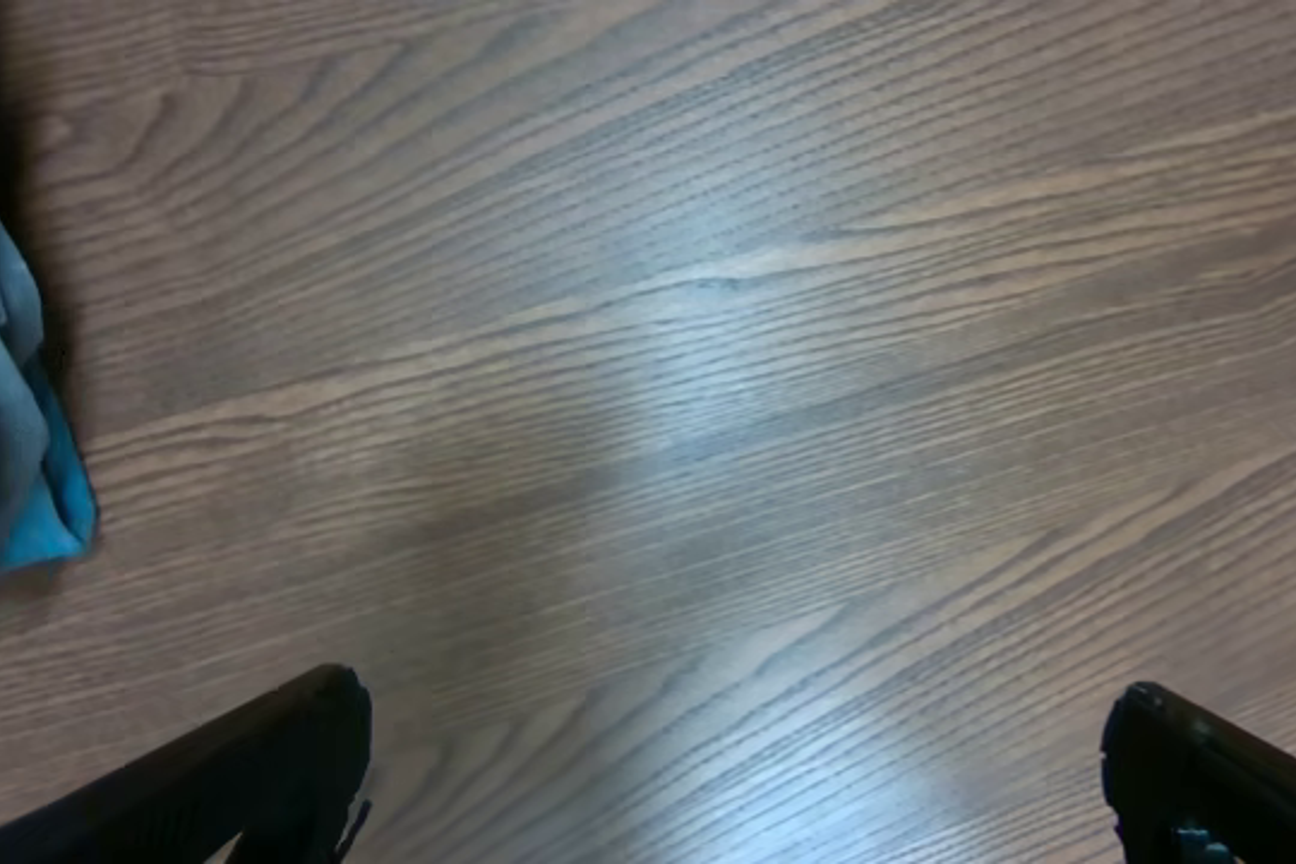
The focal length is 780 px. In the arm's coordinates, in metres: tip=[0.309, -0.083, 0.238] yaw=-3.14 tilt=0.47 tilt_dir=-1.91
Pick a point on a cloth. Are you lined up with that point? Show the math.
Cloth: at (32, 495)
Going straight down, the gripper lands at: (645, 504)
Offset right in the image ~ -0.217 m
Offset up in the image ~ 0.008 m
Image right, in the arm's axes = (cos(yaw), sin(yaw)) = (cos(-3.14), sin(-3.14)) = (-1.000, -0.002)
Image up, in the arm's axes = (-sin(yaw), cos(yaw)) = (0.002, -1.000)
Move = offset right * image right + offset up * image up = -0.217 * (-1.000, -0.002) + 0.008 * (0.002, -1.000) = (0.217, -0.008) m
New position = tip + move = (0.309, -0.083) + (0.217, -0.008) = (0.526, -0.091) m
Distance to move = sqrt(0.217**2 + (-0.008)**2) = 0.217 m
Lined up (within 0.02 m)? 0.217 >= 0.02, so no
